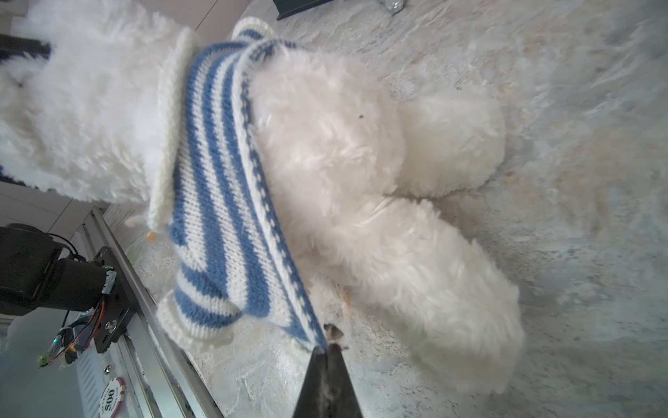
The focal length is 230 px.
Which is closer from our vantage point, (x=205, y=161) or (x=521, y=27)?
(x=205, y=161)

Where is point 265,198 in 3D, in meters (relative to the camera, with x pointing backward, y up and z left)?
(-0.087, 0.009, 0.021)

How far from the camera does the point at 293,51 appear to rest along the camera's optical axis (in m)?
0.096

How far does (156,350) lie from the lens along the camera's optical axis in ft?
0.898

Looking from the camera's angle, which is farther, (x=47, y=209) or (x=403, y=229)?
(x=47, y=209)

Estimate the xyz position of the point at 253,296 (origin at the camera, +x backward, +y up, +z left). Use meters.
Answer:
(-0.093, -0.026, 0.027)

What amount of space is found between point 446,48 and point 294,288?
285 mm

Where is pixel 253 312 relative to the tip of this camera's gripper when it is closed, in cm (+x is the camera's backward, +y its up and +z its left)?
(-0.2, 1.7, 2.7)

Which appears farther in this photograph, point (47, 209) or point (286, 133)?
point (47, 209)

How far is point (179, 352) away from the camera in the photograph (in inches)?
10.36

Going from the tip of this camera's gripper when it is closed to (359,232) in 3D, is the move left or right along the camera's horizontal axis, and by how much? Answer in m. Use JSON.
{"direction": "right", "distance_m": 0.017}

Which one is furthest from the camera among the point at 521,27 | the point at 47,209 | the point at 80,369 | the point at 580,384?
the point at 47,209

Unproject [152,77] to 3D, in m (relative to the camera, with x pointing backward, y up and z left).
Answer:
(-0.095, 0.056, 0.069)

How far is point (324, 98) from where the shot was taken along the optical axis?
3.55 inches

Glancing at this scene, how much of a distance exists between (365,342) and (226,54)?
0.179m

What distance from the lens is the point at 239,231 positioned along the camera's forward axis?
91mm

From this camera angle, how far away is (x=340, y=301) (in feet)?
0.632

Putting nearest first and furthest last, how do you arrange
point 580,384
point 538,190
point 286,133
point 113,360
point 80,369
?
1. point 286,133
2. point 580,384
3. point 538,190
4. point 113,360
5. point 80,369

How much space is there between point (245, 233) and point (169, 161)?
1.55 inches

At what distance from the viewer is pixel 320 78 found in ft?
0.300

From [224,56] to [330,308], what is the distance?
16.9 cm

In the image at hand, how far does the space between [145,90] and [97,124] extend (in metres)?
0.030

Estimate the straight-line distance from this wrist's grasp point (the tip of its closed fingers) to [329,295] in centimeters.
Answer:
10.5

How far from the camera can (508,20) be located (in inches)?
8.67

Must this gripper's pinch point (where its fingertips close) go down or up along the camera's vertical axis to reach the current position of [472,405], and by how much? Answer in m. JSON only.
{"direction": "down", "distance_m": 0.045}

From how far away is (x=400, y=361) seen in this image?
15.7 cm

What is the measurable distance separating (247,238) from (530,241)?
17.2cm
